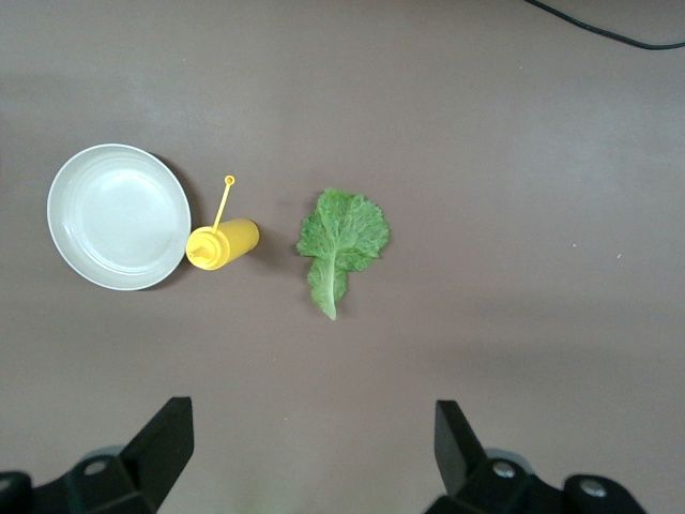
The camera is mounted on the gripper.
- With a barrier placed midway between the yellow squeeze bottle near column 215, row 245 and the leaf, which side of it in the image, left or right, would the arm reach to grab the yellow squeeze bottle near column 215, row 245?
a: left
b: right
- a: left
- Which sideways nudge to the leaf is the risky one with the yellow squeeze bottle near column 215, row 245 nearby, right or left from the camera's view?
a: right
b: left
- b: left
